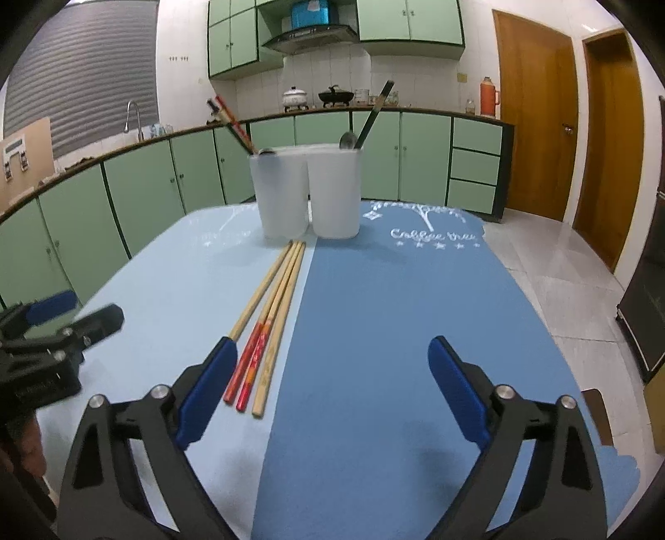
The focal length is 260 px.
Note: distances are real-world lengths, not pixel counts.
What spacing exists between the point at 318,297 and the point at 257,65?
8.575 feet

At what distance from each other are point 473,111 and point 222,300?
196.3 centimetres

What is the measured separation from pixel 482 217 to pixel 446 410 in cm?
193.1

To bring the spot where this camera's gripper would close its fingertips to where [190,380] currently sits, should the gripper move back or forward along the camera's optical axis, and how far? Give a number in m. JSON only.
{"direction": "back", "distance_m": 0.058}

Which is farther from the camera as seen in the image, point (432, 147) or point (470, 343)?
point (432, 147)

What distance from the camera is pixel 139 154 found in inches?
40.99

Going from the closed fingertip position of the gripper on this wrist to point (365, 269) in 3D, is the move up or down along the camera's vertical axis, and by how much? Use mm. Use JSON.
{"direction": "up", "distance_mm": 39}

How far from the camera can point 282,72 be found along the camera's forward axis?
78.09 inches

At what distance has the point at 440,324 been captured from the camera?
208 mm

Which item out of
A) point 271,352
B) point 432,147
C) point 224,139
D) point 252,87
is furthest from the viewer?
point 252,87

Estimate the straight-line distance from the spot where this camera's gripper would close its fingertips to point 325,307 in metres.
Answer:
0.11

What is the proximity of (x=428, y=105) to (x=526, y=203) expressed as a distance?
132.1cm

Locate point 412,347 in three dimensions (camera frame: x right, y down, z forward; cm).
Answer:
(6.2, 6.0, 18.9)

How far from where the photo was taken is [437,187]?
1.70 meters

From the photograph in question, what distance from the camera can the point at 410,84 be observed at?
172.7cm

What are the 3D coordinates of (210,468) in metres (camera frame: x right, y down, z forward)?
(-0.075, 0.121, 0.107)

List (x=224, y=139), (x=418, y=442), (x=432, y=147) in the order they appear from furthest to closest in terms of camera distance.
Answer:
(x=224, y=139) > (x=432, y=147) > (x=418, y=442)

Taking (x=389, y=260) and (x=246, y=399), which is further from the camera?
(x=389, y=260)

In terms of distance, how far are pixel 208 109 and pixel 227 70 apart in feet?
1.50

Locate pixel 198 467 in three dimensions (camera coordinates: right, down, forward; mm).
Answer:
(-84, 122, 106)

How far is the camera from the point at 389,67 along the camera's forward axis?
1686mm

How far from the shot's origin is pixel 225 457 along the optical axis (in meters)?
0.12

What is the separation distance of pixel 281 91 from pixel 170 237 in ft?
8.17

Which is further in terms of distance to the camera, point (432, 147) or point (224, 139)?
point (224, 139)

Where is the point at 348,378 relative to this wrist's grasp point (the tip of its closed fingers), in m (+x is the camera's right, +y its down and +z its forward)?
(0.009, 0.039, 0.040)

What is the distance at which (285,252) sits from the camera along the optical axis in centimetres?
32.1

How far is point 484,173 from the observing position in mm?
1494
